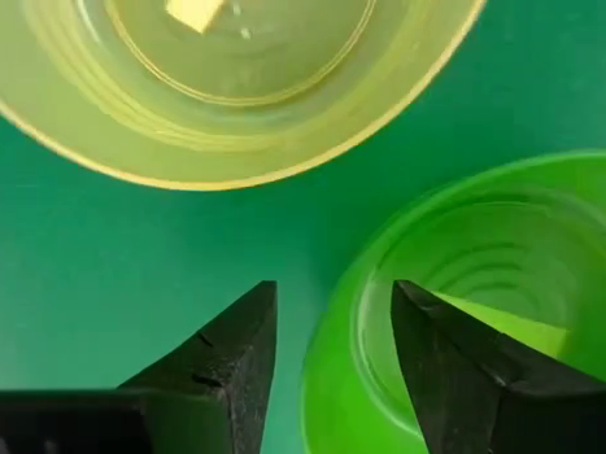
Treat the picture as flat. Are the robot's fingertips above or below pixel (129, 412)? The robot's fingertips appear above pixel (129, 412) in the picture.
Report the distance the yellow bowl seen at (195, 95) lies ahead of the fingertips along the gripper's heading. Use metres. Something like 0.039 m.
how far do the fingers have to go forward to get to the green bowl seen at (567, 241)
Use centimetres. The green bowl seen at (567, 241): 2.3 cm.
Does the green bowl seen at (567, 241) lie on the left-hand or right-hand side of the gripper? Easy: right.
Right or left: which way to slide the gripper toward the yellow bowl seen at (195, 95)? Left, I think.
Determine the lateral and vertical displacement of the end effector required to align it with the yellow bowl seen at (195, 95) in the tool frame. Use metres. It's 0.044 m to the left and 0.050 m up.
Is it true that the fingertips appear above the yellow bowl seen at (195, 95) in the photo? No.
